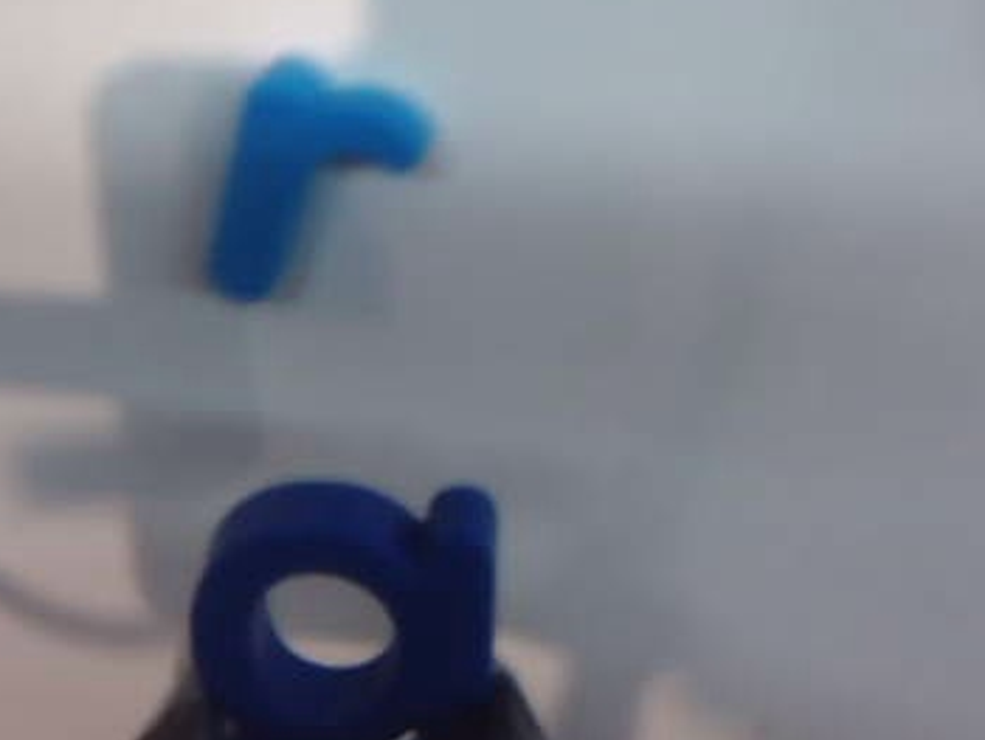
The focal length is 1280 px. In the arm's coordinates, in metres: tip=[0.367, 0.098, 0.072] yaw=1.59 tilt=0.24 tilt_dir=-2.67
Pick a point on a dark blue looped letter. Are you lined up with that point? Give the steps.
Dark blue looped letter: pixel (339, 617)
Where the gripper would land: (364, 645)
Gap right in the image ≈ -0.009 m
Gap up in the image ≈ -0.023 m, after correcting for the viewing angle (in raw pixels, the point is above the landing spot)
Image right, in the arm's axes = (cos(yaw), sin(yaw)) = (cos(1.59), sin(1.59)) = (-0.019, 1.000)
Image up, in the arm's axes = (-sin(yaw), cos(yaw)) = (-1.000, -0.019)
Move = gap right × image right + gap up × image up = -0.009 × (-0.019, 1.000) + (-0.023) × (-1.000, -0.019) = (0.023, -0.009) m
Goal = tip + move = (0.367, 0.098) + (0.023, -0.009) = (0.390, 0.089) m
Distance to move = √(0.023² + (-0.009)²) = 0.025 m
Lined up (within 0.02 m)? 0.025 ≥ 0.02, so no
